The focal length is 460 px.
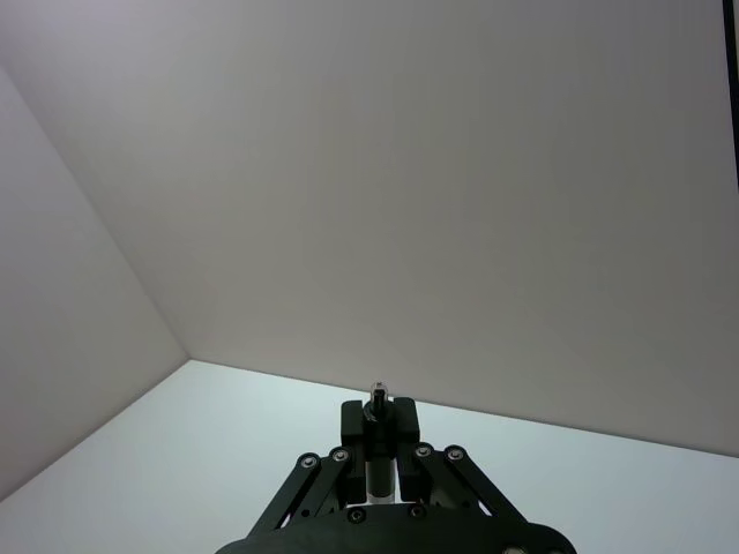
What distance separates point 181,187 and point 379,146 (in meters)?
0.35

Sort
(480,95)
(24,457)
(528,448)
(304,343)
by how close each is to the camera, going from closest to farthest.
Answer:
(480,95) → (528,448) → (304,343) → (24,457)

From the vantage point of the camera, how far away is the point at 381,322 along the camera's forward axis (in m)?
0.56

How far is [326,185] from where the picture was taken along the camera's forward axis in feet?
1.58

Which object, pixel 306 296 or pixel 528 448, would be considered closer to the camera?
pixel 528 448

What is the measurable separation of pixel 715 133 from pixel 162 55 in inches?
20.67

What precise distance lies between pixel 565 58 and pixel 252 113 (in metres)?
0.32

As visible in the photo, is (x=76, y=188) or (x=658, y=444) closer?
(x=658, y=444)

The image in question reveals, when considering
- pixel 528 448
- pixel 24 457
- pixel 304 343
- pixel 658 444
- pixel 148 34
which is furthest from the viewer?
pixel 24 457

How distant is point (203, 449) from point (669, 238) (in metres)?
0.63

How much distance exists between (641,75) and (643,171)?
0.200ft

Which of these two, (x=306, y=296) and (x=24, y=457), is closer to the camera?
(x=306, y=296)

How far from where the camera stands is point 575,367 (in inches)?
16.50

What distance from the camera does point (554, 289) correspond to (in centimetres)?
38.7

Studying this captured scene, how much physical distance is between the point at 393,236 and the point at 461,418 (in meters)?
0.24

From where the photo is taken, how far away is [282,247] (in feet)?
1.92

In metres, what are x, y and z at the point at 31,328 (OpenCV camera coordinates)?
(-0.547, 0.083, 0.735)

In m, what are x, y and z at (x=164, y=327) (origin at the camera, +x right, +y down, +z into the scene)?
(-0.404, 0.099, 0.904)

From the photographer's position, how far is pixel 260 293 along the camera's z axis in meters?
0.68

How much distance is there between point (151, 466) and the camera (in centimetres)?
67.1

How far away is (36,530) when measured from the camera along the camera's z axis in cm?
65.2

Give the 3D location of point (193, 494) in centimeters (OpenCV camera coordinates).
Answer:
(-22.5, 28.3, 58.7)

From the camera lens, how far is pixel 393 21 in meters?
0.34
